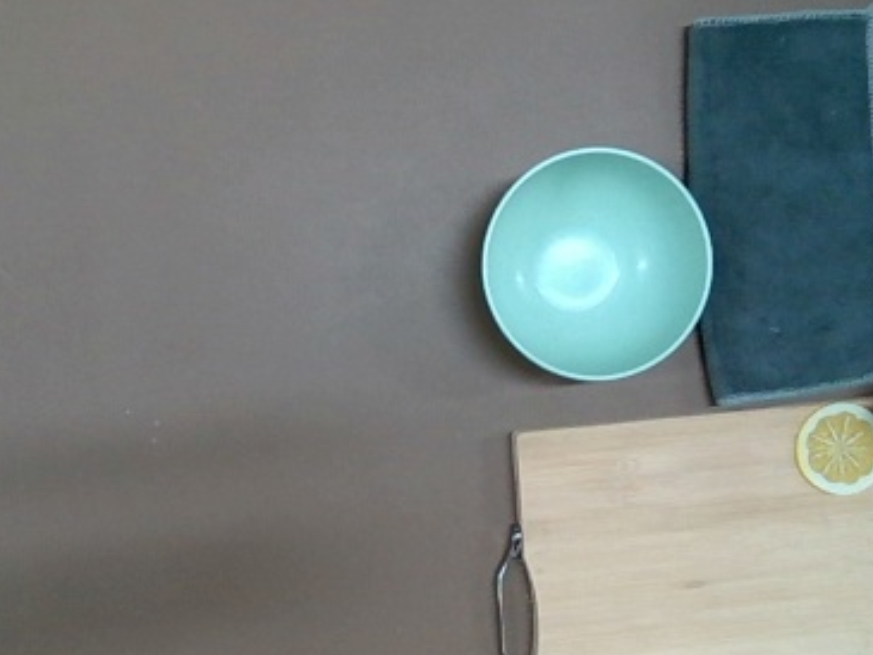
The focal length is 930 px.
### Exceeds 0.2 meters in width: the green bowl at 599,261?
no

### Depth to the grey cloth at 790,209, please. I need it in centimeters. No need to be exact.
~58 centimeters

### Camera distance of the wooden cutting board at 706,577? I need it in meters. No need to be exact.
~0.58 meters

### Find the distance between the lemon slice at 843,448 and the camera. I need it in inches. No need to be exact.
~23 inches

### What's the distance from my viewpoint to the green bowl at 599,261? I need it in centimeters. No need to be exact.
~57 centimeters

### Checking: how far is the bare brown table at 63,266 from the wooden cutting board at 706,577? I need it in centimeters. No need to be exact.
~45 centimeters

